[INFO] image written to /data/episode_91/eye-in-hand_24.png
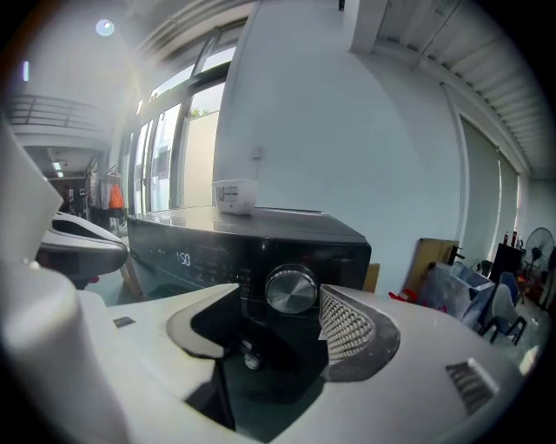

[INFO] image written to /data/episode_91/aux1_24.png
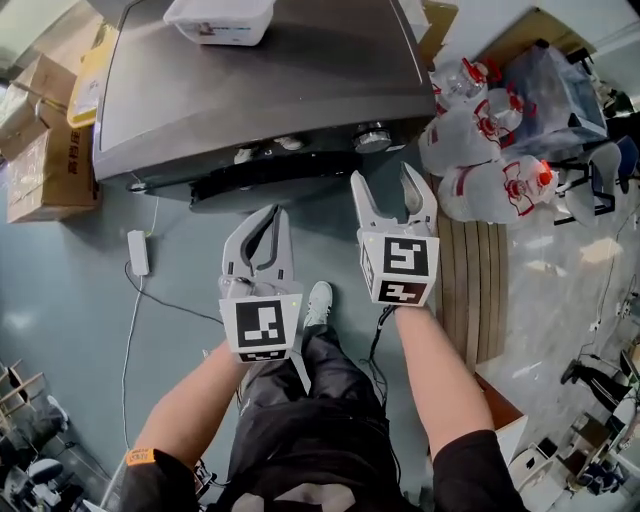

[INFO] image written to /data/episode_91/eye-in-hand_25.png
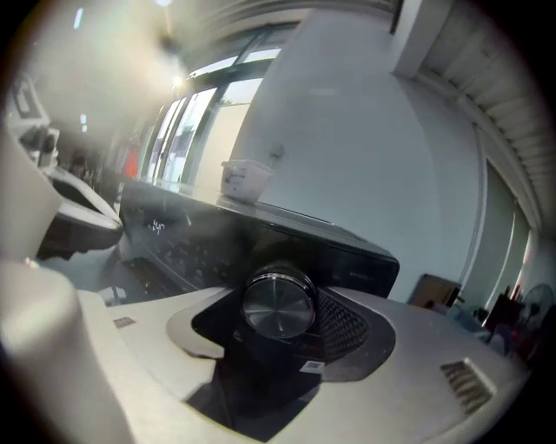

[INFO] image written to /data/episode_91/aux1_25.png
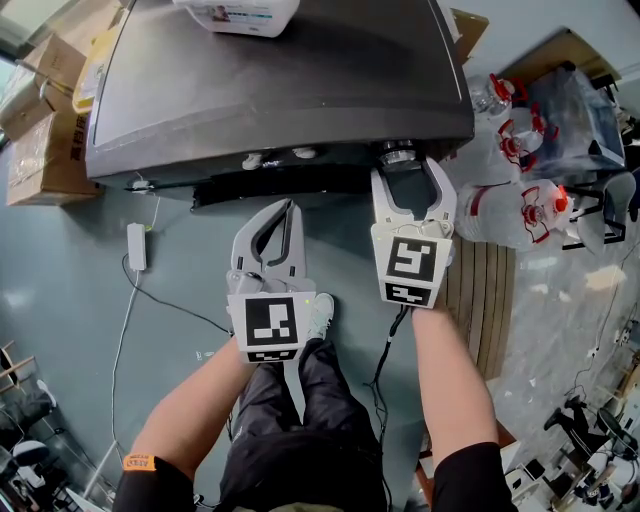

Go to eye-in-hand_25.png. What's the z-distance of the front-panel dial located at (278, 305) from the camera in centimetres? 9.1 cm
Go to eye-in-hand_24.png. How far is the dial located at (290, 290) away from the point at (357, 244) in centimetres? 10.2 cm
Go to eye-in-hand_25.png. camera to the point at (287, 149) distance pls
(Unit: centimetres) 85.4 cm
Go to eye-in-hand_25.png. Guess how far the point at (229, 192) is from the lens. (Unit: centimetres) 33.0 cm
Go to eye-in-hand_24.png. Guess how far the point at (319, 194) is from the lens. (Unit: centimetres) 85.6 cm
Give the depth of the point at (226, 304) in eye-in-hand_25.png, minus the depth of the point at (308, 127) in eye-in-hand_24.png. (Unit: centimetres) -71.6 cm
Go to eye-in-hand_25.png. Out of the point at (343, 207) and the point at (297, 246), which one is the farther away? the point at (343, 207)
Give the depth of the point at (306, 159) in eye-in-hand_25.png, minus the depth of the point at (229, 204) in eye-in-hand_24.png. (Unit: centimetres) 46.2 cm
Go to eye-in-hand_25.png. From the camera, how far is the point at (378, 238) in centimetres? 72.5 cm
